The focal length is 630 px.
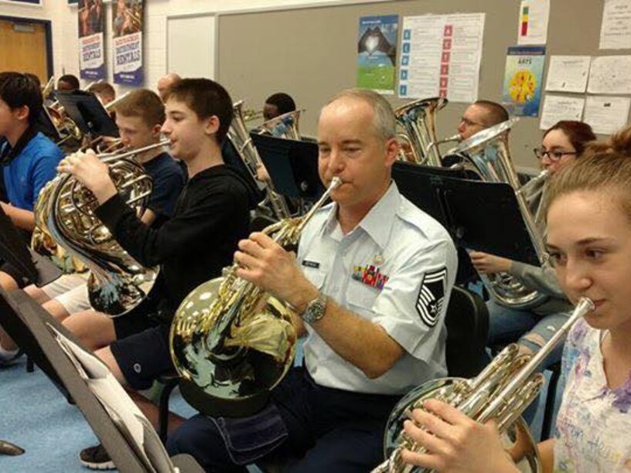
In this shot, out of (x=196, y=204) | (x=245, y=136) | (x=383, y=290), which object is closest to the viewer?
(x=383, y=290)

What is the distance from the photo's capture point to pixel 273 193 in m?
4.10

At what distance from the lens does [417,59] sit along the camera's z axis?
4684 mm

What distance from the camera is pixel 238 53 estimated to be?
641 cm

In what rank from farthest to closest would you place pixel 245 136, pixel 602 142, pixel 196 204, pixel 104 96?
pixel 104 96, pixel 245 136, pixel 196 204, pixel 602 142

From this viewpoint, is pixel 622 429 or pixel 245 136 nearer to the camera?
pixel 622 429

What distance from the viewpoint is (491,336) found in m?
2.58

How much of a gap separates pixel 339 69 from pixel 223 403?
4.03 meters

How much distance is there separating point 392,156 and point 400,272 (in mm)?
370

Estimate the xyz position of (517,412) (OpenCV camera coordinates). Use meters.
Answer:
(0.37, 0.33, 1.16)

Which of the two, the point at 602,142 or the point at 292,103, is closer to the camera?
the point at 602,142

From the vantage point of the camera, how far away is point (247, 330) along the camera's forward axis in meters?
1.81

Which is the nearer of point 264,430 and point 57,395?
point 264,430

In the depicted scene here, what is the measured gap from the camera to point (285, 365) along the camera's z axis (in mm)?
1810

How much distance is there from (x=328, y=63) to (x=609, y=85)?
8.30 feet

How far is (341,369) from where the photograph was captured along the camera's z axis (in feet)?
5.65

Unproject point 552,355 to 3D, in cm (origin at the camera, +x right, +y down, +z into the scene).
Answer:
(81, 41, 212)

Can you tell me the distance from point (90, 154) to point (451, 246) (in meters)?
1.48

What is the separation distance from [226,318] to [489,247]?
3.22ft

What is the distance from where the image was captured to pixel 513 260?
86.8 inches

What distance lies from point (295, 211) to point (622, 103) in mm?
2119

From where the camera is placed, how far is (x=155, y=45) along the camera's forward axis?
24.9 ft

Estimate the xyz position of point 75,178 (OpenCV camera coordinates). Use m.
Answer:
(-0.94, -0.23, 2.54)
